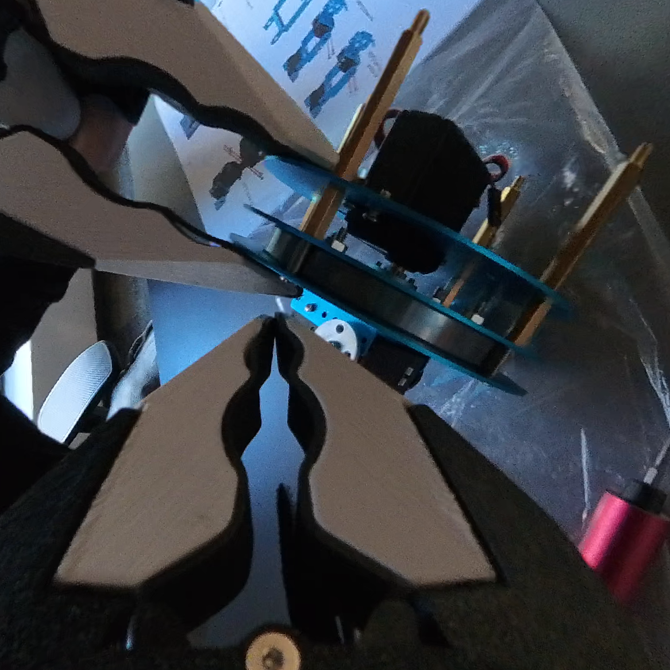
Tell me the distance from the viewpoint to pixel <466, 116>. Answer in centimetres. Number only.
24

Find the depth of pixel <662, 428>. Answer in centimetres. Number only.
18

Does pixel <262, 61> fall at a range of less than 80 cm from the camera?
yep

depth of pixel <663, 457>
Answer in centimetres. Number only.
17

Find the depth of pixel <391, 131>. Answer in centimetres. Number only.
15

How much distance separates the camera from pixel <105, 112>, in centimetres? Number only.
17

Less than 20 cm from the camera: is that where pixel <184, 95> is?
yep

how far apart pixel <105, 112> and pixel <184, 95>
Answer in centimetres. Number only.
6

